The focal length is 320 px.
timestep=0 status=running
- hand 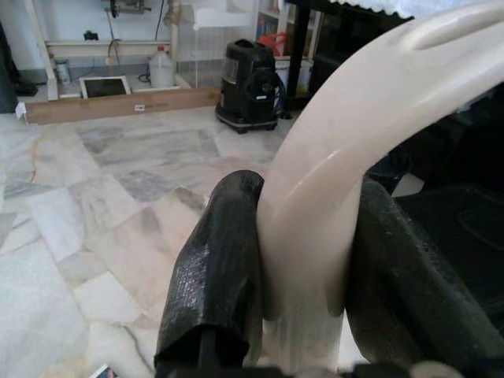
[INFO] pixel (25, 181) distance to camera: 1172 mm
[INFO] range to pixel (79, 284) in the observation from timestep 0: 866 mm
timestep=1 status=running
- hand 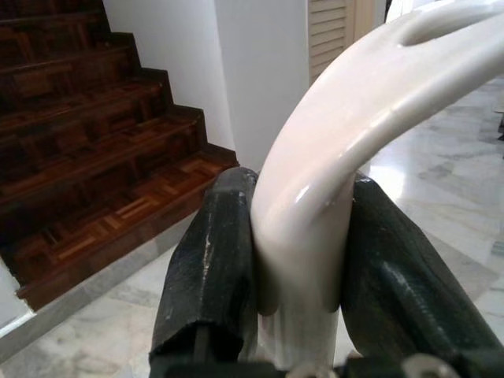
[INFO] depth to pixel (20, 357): 927 mm
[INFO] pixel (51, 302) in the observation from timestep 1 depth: 963 mm
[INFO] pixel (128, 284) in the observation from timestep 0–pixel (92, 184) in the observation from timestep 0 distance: 494 mm
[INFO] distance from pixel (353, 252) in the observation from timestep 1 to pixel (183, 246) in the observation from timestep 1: 34 mm
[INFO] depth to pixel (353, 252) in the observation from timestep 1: 62 mm
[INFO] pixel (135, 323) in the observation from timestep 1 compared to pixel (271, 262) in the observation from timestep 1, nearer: pixel (271, 262) in the observation from timestep 1
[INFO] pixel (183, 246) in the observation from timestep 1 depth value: 65 mm
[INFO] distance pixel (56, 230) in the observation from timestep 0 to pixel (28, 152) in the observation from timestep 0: 520 mm
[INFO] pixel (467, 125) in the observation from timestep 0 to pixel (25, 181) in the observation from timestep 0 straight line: 1489 mm
